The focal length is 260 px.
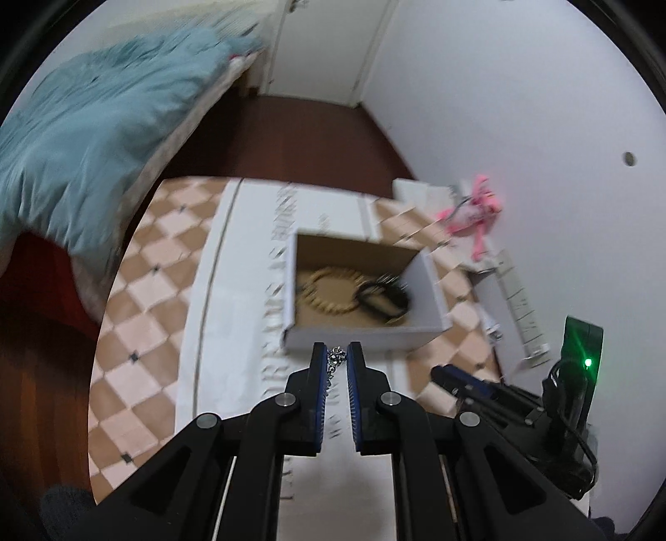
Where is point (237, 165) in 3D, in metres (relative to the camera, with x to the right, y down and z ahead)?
(-0.483, -0.592, 1.127)

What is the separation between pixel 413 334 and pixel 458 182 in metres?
1.00

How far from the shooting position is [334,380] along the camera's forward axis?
0.27 meters

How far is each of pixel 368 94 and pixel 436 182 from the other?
1.38 m

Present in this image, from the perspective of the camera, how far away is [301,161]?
1.27 m

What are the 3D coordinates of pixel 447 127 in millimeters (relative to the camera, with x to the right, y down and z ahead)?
(561, -765, 1002)

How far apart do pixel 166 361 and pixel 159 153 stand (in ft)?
1.53

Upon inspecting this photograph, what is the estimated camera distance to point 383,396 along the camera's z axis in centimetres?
7.4

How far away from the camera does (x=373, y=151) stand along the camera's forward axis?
156.1cm

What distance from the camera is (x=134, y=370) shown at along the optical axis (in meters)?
0.21

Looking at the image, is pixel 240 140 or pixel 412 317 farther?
pixel 240 140

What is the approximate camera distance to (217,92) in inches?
29.07

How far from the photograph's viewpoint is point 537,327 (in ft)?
2.10

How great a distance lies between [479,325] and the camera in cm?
37.5

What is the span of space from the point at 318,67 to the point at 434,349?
2337 millimetres

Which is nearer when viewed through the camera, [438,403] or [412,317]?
[438,403]

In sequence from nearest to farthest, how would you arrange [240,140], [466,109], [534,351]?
[534,351], [466,109], [240,140]
